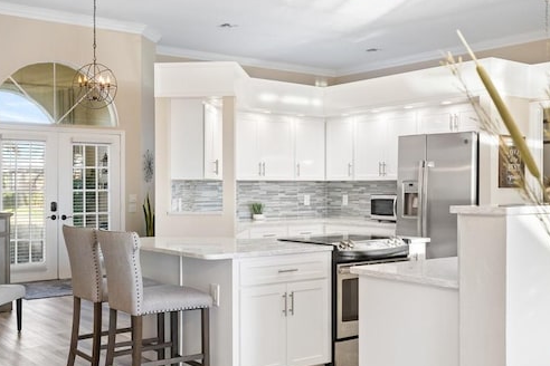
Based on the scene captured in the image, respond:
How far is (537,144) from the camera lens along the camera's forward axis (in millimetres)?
6671

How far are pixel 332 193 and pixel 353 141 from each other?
4.31 feet

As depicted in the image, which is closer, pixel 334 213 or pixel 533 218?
pixel 533 218

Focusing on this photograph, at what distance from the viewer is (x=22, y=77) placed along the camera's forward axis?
25.3 ft

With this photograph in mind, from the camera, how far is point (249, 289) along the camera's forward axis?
393cm

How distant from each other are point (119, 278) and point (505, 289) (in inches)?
88.8

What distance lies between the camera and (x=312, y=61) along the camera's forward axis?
32.7 ft

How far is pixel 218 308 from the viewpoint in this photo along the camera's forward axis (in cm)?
397

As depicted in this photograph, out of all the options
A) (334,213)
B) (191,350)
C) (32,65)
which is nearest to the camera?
(191,350)

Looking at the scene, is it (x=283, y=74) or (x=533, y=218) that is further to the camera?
(x=283, y=74)

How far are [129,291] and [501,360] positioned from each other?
2139 mm

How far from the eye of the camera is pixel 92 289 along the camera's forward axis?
4005 millimetres

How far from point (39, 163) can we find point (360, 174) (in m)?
4.06

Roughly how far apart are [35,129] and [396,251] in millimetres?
5283

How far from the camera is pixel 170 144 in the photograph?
636 cm

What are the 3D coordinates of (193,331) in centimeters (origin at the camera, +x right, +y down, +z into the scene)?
(-53, 97, 417)

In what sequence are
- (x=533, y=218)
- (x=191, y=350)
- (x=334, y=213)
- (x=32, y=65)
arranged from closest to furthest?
(x=533, y=218), (x=191, y=350), (x=32, y=65), (x=334, y=213)

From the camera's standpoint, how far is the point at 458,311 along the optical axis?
2.42m

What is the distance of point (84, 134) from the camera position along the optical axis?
828 centimetres

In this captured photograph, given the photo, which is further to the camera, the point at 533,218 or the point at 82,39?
the point at 82,39

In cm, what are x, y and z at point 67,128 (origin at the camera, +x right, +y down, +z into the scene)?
(-265, -69, 822)

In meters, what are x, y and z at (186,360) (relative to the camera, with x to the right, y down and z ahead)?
(-0.54, 1.08, 3.88)

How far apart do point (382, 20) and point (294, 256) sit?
4.19 m
